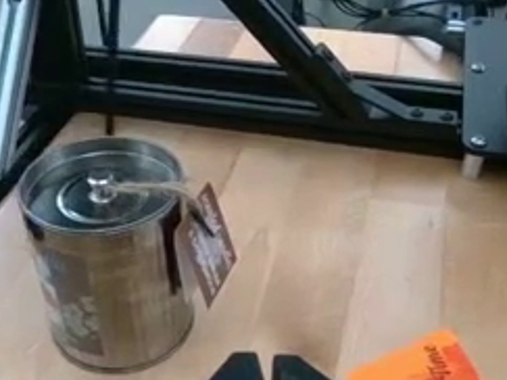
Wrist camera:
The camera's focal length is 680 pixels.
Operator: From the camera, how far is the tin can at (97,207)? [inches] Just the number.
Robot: 11.6
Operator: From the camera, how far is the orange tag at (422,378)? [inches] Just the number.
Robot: 8.0
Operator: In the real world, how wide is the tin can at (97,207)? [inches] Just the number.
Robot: 2.5
